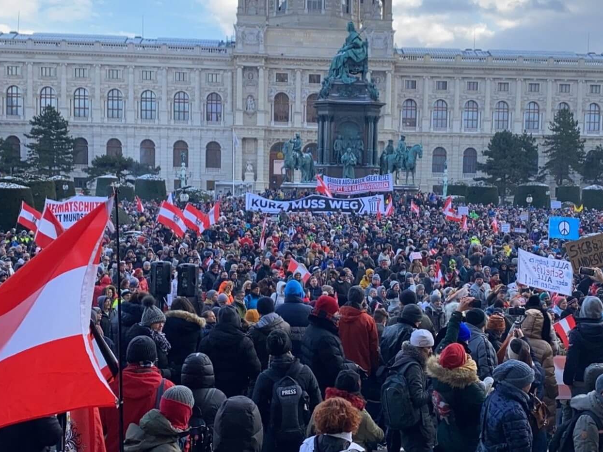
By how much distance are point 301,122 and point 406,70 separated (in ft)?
35.7

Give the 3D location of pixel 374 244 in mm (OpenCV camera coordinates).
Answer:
(1817, 456, 20762)

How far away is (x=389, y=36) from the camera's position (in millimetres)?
74726

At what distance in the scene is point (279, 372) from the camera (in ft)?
20.9

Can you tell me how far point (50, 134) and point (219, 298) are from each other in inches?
2212

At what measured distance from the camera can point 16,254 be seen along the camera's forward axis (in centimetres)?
1759

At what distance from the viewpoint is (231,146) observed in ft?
242

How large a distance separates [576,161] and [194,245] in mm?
52634

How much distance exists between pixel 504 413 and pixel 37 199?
100 ft

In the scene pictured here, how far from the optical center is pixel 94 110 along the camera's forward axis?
72.8m

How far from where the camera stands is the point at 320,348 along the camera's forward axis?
24.1 ft

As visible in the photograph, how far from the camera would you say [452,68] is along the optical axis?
248 ft

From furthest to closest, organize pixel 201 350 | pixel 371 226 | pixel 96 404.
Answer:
1. pixel 371 226
2. pixel 201 350
3. pixel 96 404

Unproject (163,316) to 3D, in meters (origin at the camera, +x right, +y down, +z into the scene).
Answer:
(-1.23, 0.81, 7.53)

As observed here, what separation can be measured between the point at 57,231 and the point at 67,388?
10540 millimetres

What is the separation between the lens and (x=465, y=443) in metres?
5.98

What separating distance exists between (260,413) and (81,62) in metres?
70.5

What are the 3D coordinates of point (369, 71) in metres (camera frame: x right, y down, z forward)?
(5.88, -13.45, 73.00)

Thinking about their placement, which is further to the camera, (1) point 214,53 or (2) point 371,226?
(1) point 214,53

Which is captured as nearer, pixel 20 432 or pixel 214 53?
pixel 20 432

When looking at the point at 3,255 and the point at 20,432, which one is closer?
the point at 20,432

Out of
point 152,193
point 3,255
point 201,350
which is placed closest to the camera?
point 201,350

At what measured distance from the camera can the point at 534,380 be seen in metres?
6.27
